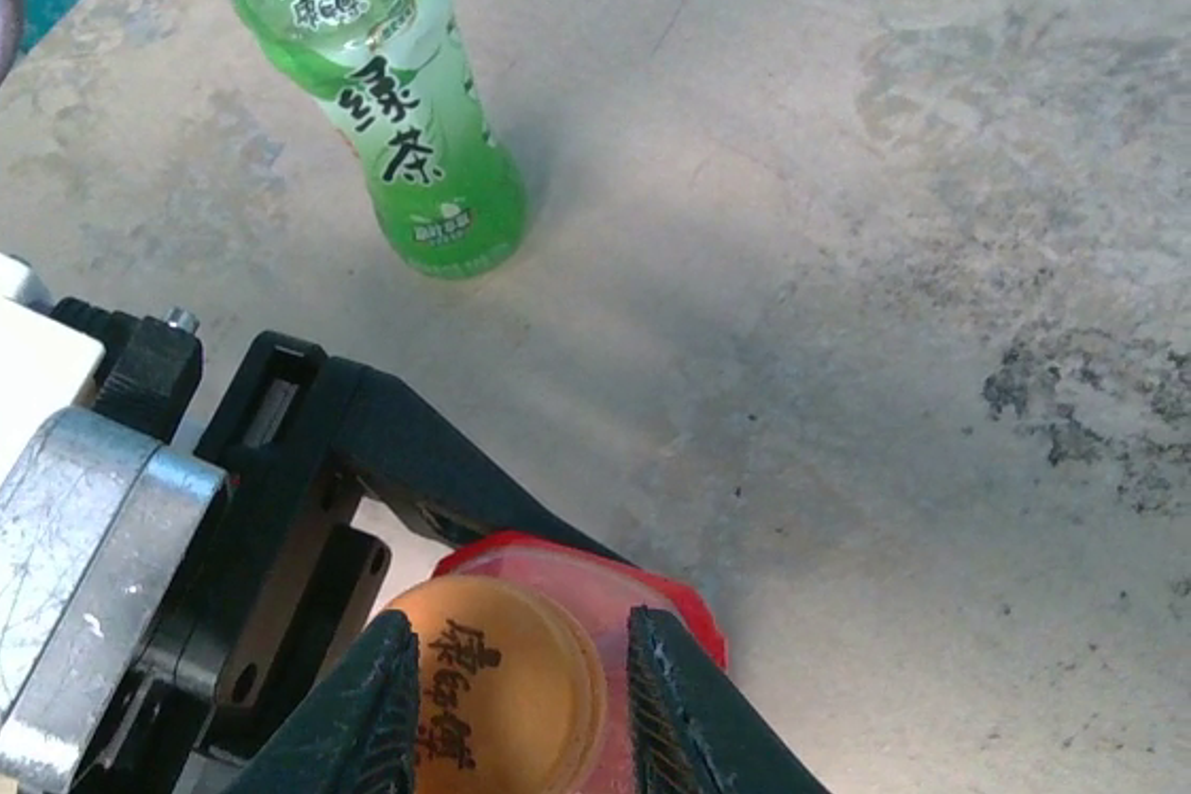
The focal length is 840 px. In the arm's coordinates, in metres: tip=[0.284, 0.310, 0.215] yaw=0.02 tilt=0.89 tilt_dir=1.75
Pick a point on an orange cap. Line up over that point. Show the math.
Orange cap: pixel (480, 708)
Going straight down, the gripper lands at: (524, 656)
Error right in the image: about -0.005 m
Error up in the image: about -0.006 m
Image right, in the arm's axes = (cos(yaw), sin(yaw)) = (cos(0.02), sin(0.02)) = (1.000, 0.020)
Image up, in the arm's axes = (-sin(yaw), cos(yaw)) = (-0.020, 1.000)
Move = error right * image right + error up * image up = -0.005 * (1.000, 0.020) + (-0.006) * (-0.020, 1.000) = (-0.005, -0.006) m
Target = tip + move = (0.284, 0.310) + (-0.005, -0.006) = (0.279, 0.304) m
Length of the move = sqrt((-0.005)^2 + (-0.006)^2) = 0.008 m
Lined up before moving (within 0.02 m)? 0.008 < 0.02, so yes
